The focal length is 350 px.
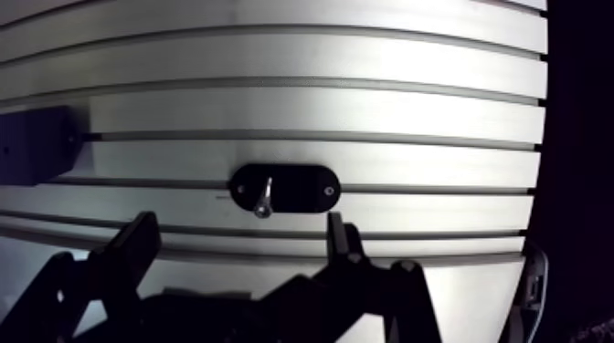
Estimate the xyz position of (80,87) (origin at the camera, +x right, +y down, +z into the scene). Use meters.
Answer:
(-0.240, -0.101, 0.312)

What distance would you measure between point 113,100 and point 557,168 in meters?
0.519

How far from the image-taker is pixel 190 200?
0.343m

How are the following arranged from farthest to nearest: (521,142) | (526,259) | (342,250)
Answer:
(526,259) > (521,142) > (342,250)

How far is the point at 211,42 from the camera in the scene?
301mm

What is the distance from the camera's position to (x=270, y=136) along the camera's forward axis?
330mm

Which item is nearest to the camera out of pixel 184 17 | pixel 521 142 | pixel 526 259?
pixel 184 17

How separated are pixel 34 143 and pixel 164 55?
0.161 metres

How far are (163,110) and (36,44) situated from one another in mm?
200

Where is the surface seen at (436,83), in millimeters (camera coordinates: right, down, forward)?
(126, -92, 306)

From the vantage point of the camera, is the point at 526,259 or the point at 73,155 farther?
the point at 526,259

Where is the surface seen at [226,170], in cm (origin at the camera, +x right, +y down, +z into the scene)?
(-7.5, -1.1, 33.4)

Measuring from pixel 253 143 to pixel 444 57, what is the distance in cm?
20.0

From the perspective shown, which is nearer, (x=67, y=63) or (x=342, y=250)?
(x=342, y=250)

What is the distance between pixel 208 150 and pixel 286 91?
0.094 meters

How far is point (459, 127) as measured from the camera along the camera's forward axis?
0.316 m

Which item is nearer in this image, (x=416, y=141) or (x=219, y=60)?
(x=219, y=60)

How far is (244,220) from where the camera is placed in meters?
0.346

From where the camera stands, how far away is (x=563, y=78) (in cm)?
31.5

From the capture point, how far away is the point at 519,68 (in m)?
0.298

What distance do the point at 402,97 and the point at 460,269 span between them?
19.4 cm

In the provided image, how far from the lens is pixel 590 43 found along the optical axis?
29.9 cm

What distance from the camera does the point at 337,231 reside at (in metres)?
0.147
